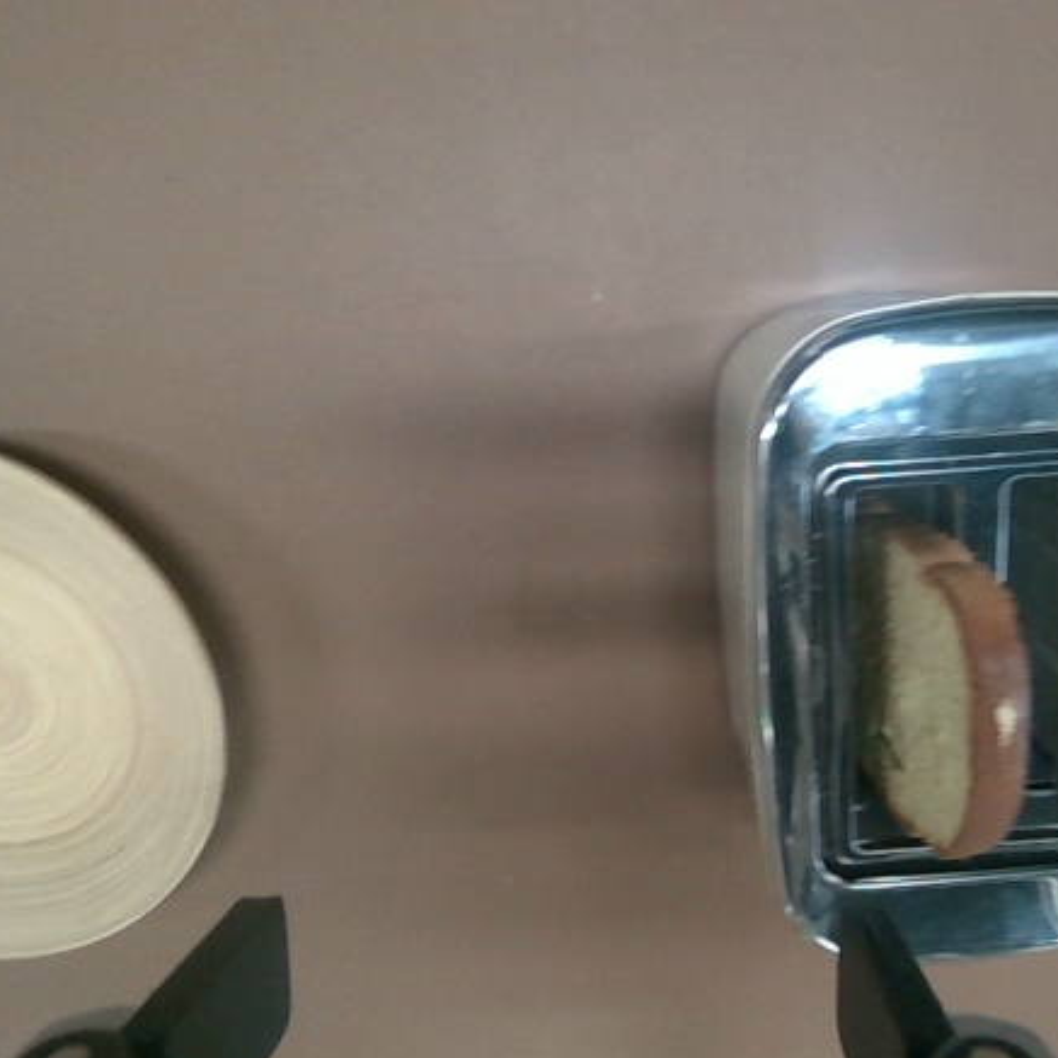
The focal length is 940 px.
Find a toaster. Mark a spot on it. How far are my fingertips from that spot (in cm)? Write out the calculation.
Where the fingertips would meet: pixel (573, 926), depth ≈ 16.4 cm
Toaster: pixel (1030, 424), depth ≈ 30.3 cm
Ahead = object depth - fingertip depth = 30.3 - 16.4 = 13.9 cm
Right of the fingertips ≈ 13.9 cm
Down from the fingertips ≈ -11.2 cm
Straight-line distance = √(ahead² + right² + down²) = √(13.9² + 13.9² + (-11.2)²) = 22.6 cm
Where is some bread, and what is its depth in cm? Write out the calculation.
Position in the image: (945, 700)
Edges: (943, 536), (943, 855)
Size in pixels = 855 - 536 = 319 px
Physical size ≈ 10.6 cm
Depth = focal length × physical size / size in pixels = 940 × 10.6 / 319 = 31.2 cm
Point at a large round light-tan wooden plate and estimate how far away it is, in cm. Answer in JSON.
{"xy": [39, 732], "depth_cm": 52.7}
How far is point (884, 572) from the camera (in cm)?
32.5
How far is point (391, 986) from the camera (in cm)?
58.0
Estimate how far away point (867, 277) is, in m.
0.464
